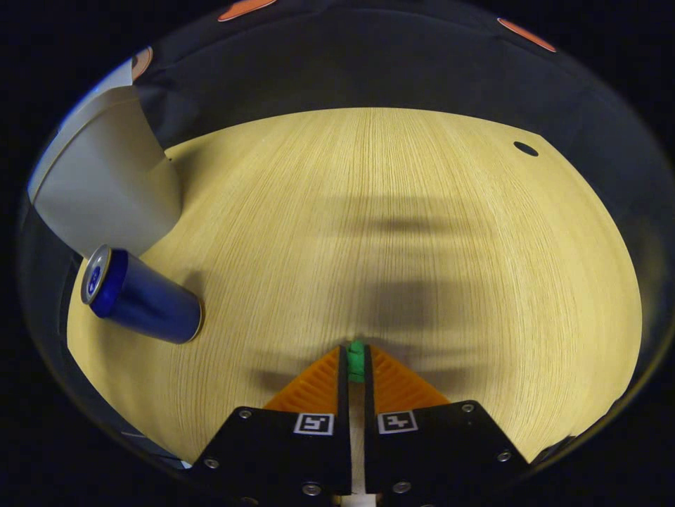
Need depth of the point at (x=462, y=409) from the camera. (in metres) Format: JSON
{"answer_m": 0.060}

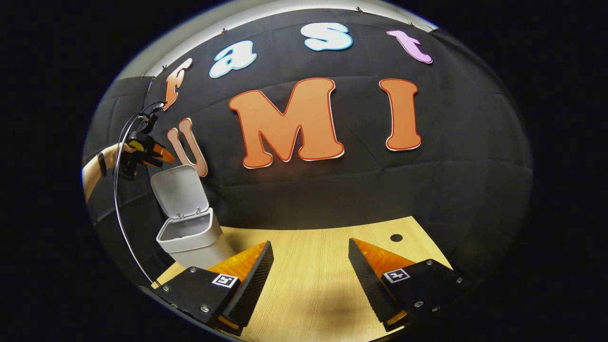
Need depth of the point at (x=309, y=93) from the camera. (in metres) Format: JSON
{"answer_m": 0.431}

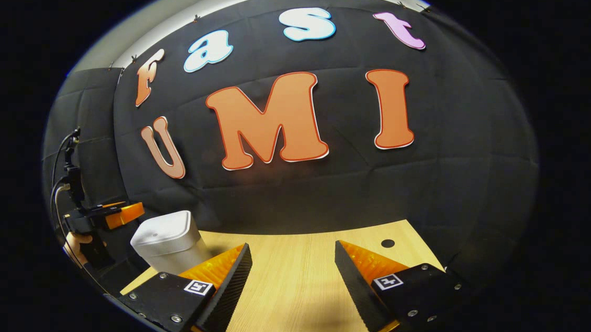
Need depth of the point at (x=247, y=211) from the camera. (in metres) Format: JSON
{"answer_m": 0.651}

